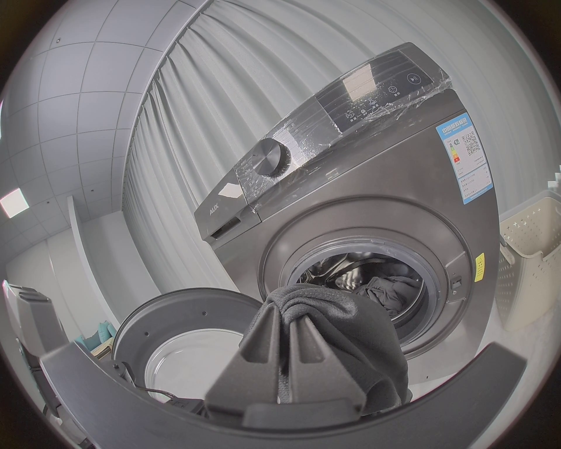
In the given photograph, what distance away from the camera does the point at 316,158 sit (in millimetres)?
198

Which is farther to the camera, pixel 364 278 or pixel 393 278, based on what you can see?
pixel 364 278

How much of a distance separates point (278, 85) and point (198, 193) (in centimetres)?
92.5

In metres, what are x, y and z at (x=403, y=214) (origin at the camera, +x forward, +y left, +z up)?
(0.180, -0.174, 0.014)

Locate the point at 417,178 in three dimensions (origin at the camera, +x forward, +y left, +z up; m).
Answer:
(0.152, -0.178, 0.060)

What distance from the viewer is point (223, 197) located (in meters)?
0.312

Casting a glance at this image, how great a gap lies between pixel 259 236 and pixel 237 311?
17.5 cm

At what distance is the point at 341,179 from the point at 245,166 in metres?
0.172

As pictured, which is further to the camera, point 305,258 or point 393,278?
point 393,278

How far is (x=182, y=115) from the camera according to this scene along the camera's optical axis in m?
0.962

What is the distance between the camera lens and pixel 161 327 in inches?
8.33

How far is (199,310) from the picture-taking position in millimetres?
262

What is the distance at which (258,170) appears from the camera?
238 mm

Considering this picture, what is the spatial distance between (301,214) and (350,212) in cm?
7.9

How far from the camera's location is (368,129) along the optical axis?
0.516ft

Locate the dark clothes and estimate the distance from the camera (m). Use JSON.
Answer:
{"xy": [386, 288], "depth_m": 0.383}

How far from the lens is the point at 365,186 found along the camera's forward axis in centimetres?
18.9

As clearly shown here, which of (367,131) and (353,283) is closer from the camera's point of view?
(367,131)
